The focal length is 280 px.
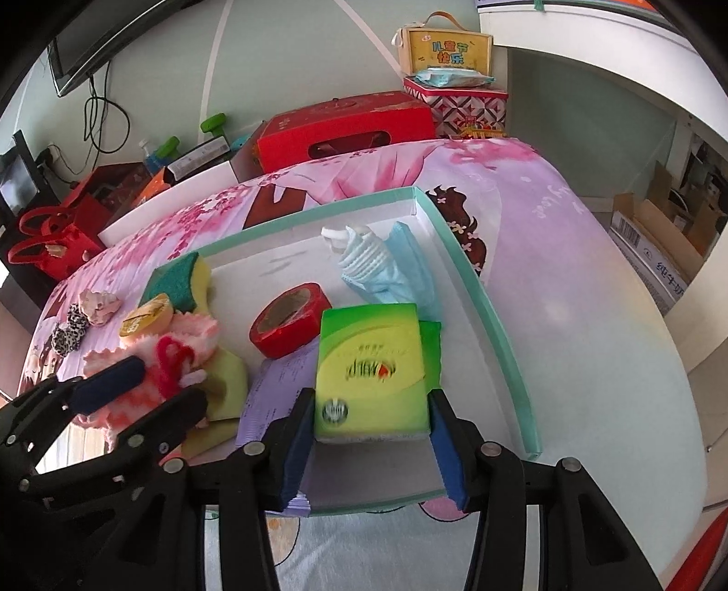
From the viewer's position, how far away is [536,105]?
0.615m

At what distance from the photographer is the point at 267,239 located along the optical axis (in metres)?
0.258

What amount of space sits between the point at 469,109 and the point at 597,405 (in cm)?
59.8

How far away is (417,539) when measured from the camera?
0.100m

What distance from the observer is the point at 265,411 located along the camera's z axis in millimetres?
127

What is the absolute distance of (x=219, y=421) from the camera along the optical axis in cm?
14.8

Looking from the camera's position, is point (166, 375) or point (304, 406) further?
point (166, 375)

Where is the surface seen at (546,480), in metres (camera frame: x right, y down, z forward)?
(0.055, 0.054, 0.058)

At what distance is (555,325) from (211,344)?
0.223 metres

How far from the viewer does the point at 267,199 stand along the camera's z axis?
1.143ft

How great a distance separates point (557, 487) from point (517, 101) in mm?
954

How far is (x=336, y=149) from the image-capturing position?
18.61 inches

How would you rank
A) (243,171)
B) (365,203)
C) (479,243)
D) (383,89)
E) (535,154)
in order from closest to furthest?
(479,243) → (365,203) → (535,154) → (243,171) → (383,89)

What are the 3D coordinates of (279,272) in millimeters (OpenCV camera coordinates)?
(-73, -21, 240)

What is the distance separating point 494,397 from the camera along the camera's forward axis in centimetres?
14.0

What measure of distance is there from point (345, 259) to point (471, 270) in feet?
0.263

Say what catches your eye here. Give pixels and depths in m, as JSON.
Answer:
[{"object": "light blue face masks", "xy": [397, 268], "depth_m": 0.137}, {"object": "green soft tissue pack", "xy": [371, 365], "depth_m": 0.112}, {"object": "lilac printed sheet", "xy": [277, 392], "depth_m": 0.133}]
